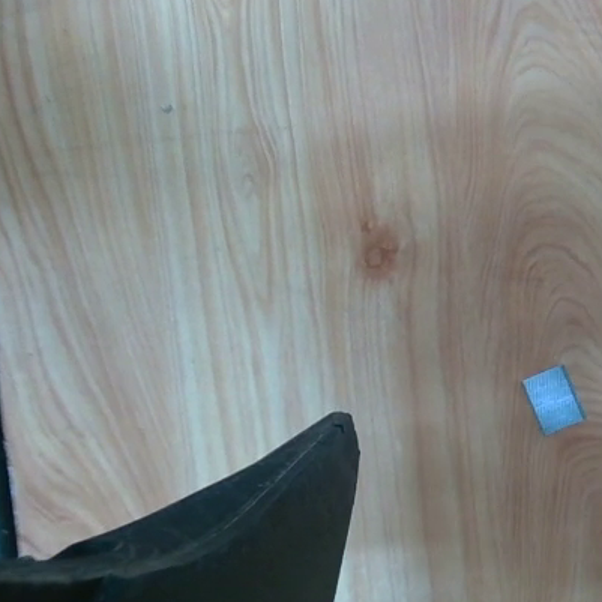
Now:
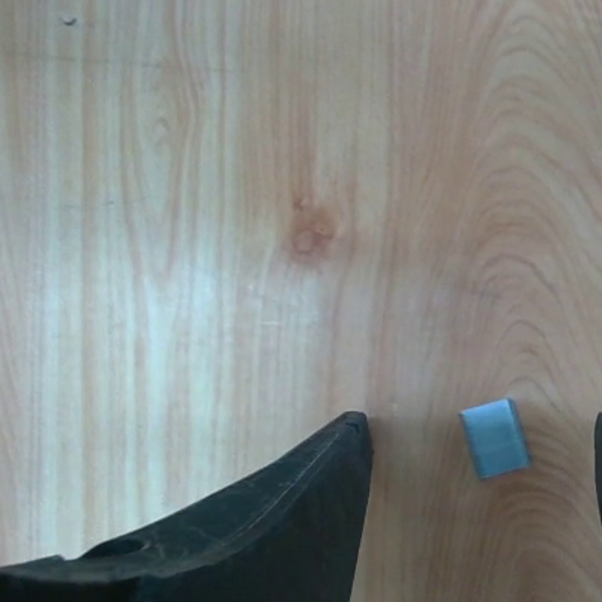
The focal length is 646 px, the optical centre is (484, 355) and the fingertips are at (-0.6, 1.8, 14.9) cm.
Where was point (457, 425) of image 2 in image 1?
[520, 392]
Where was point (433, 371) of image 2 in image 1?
[494, 349]
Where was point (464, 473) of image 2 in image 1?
[531, 431]
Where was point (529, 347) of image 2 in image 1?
[573, 319]
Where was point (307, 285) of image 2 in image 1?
[382, 293]
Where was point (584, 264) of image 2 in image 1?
out of view
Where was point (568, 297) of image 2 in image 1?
[601, 273]
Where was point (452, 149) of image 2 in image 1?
[486, 162]
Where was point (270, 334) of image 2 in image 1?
[358, 336]
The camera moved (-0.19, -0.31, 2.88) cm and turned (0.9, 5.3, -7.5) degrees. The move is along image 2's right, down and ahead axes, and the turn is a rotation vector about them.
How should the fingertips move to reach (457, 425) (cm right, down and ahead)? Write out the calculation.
Match in image 1: (520, 392)
Lens distortion: small
Corrected for the turn = (520, 392) rotated by (-0.9, -5.3, 7.5) degrees = (455, 403)
Shift in y = 403 - 425 = -22 px
Pixels from centre = 403 - 355 = 48 px
Depth = (focal length * move down - pixels from centre * move ahead) / shift = (646 * (-0.31) - 48 * 2.88) / (-22) = (-200.26 - 138.24) / (-22) = -338.5 / (-22) = 15.4 cm
Right of the camera = (x - centre x) * depth / focal length = (457 - 484) * 15.4 / 646 = -0.6 cm
Down from the camera = (y - centre y) * depth / focal length = (425 - 355) * 15.4 / 646 = 1.7 cm
Offset = (right, down, depth) - fingertips = (-0.6, 1.7, 15.4) - (-0.6, 1.8, 14.9) = (0.0, -0.1, 0.5) cm
Between the fingers? yes
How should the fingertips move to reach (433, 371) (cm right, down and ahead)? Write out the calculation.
Match in image 1: (494, 349)
Lens distortion: small
Corrected for the turn = (494, 349) rotated by (-0.9, -5.3, 7.5) degrees = (434, 357)
Shift in y = 357 - 371 = -14 px
Pixels from centre = 357 - 355 = 2 px
Depth = (focal length * move down - pixels from centre * move ahead) / shift = (646 * (-0.31) - 2 * 2.88) / (-14) = (-200.26 - 5.76) / (-14) = -206.02 / (-14) = 14.7 cm
Right of the camera = (x - centre x) * depth / focal length = (433 - 484) * 14.7 / 646 = -1.2 cm
Down from the camera = (y - centre y) * depth / focal length = (371 - 355) * 14.7 / 646 = 0.4 cm
Offset = (right, down, depth) - fingertips = (-1.2, 0.4, 14.7) - (-0.6, 1.8, 14.9) = (-0.6, -1.4, -0.2) cm
Between the fingers? maybe
